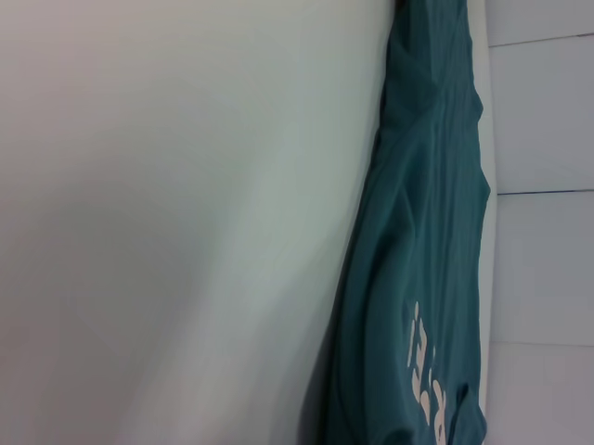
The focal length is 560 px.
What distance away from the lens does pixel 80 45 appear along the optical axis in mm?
103

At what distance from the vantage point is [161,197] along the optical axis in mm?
125

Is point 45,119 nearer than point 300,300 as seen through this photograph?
Yes

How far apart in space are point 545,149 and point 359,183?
106.7cm

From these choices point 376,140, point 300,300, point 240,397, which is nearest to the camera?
point 240,397

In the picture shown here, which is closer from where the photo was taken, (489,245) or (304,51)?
(304,51)

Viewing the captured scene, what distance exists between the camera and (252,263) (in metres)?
0.166

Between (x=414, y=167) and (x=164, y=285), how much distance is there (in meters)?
0.196

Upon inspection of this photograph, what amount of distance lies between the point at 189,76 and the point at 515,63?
1071mm

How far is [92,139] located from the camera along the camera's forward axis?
0.348ft

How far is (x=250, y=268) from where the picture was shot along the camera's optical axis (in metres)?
0.164

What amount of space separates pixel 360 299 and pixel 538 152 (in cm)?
111.3

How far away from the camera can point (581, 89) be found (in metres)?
1.081

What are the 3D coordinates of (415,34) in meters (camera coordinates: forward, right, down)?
(0.323, 0.070, -0.109)

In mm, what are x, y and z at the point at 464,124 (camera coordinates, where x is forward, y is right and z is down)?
(677, 206, -122)

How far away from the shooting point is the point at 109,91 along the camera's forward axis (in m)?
0.110

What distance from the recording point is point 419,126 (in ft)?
0.957

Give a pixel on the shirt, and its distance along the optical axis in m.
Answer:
(418,279), 0.399 m
